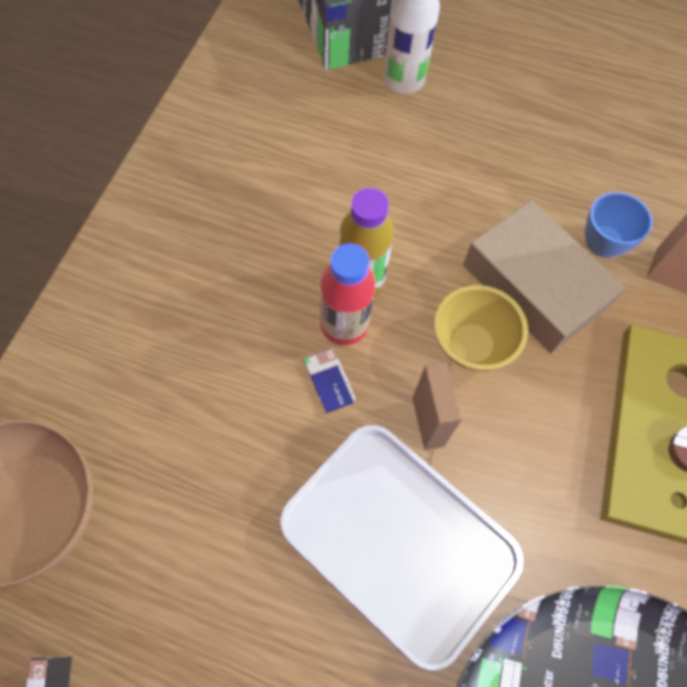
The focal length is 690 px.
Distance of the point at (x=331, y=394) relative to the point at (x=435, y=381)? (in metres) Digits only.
0.112

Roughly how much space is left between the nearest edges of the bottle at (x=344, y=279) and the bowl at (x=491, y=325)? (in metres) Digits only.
0.057

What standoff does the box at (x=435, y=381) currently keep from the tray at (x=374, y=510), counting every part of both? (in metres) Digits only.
0.013

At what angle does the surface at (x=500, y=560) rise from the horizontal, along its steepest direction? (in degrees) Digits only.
0

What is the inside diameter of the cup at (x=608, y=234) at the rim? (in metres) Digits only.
0.053

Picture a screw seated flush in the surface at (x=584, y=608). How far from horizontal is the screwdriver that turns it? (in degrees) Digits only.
66

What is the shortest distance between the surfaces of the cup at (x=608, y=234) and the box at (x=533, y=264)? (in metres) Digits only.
0.024

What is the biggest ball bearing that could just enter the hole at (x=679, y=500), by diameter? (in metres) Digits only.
0.014

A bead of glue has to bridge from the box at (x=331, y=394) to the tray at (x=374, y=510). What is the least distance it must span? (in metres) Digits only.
0.029

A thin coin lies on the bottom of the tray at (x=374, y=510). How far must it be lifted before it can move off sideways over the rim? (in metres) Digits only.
0.016

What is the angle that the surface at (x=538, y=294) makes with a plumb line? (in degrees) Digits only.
90

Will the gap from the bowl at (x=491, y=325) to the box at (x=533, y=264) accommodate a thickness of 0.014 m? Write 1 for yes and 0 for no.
0

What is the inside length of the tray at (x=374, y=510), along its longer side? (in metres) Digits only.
0.165

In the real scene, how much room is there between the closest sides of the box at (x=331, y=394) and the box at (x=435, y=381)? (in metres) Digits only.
0.050

